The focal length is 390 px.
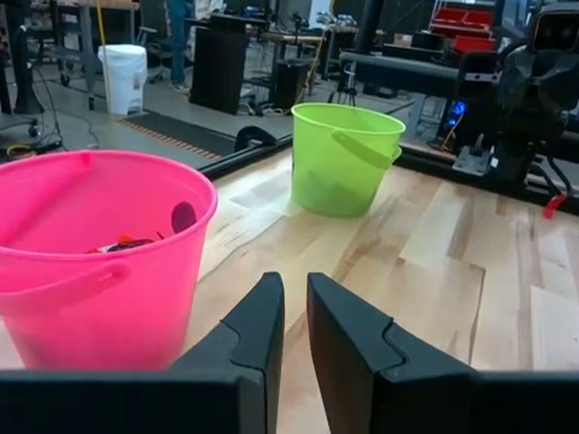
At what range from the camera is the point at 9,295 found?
0.17m

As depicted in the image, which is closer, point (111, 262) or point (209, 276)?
point (111, 262)

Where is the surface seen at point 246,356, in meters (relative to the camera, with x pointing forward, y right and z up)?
(0.062, -0.007, -0.022)

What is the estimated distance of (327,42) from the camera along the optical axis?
5224 mm

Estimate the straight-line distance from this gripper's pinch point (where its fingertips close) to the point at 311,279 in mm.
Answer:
10

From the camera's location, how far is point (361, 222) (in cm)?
50.3

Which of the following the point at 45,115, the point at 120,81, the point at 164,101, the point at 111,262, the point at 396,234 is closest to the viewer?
the point at 111,262

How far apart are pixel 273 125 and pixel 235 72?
0.75 metres

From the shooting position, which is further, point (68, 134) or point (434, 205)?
point (68, 134)

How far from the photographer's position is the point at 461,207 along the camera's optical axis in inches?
23.31

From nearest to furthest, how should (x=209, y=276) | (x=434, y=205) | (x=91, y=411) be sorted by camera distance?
(x=91, y=411)
(x=209, y=276)
(x=434, y=205)

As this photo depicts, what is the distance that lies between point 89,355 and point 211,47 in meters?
4.53

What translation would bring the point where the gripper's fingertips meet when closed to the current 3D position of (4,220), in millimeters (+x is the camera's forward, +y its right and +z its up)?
(120, -181, 18)

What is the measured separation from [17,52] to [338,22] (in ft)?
12.51

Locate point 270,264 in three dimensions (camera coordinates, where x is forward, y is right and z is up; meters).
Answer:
(0.389, -0.019, -0.047)

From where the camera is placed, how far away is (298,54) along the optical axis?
16.395ft

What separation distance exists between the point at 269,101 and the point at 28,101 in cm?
254.4

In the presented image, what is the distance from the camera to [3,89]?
2874mm

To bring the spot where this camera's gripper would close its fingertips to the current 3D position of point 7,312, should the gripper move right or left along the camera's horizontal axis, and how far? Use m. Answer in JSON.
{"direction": "left", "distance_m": 0.139}

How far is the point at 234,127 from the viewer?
3.94m

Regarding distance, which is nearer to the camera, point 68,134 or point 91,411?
point 91,411

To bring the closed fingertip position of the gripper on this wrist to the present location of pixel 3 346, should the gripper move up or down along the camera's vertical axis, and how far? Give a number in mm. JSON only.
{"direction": "down", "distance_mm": 69}

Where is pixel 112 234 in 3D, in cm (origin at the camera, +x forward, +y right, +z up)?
(29.0, -13.6, -1.3)

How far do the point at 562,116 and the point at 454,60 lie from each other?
1.824 feet

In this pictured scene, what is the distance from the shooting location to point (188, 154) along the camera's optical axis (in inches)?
120.68

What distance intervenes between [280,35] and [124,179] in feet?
15.88

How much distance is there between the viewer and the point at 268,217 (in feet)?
1.57
